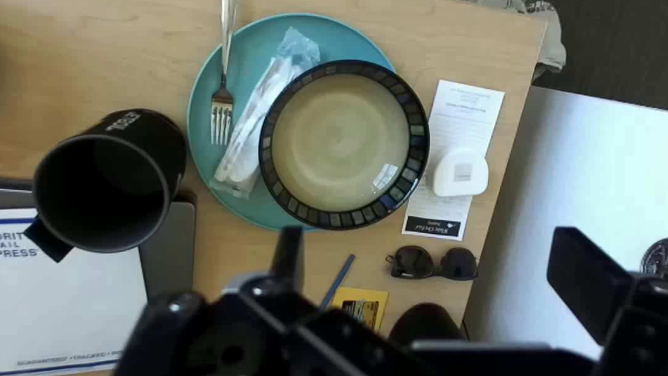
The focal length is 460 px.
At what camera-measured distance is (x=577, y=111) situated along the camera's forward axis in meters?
0.653

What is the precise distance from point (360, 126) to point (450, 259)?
24.4 centimetres

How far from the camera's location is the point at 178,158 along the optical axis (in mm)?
492

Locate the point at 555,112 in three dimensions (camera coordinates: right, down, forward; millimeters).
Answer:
(338, -116, 695)

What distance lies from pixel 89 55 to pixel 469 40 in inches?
17.51

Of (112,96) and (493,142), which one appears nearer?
(112,96)

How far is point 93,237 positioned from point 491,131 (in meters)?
0.494

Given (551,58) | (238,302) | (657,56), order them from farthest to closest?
(657,56) → (551,58) → (238,302)

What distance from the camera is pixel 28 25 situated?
48.4 centimetres

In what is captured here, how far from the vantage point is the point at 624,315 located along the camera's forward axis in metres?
0.096

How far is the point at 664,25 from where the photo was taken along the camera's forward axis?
1.565m

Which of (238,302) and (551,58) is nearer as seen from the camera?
(238,302)

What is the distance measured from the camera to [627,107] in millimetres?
582

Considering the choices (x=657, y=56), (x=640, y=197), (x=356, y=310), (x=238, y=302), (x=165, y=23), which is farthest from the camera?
(x=657, y=56)

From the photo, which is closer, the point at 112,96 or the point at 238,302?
the point at 238,302

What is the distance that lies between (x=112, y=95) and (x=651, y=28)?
175.4 cm

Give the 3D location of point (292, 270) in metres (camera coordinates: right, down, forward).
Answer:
(-0.012, 0.023, 0.127)

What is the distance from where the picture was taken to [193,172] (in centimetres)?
56.3

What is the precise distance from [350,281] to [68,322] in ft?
1.212

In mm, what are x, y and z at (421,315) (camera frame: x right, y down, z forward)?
(128, 188, 667)

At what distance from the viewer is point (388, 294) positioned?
0.679 metres

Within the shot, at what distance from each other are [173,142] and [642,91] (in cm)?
174.0

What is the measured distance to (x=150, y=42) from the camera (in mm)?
510
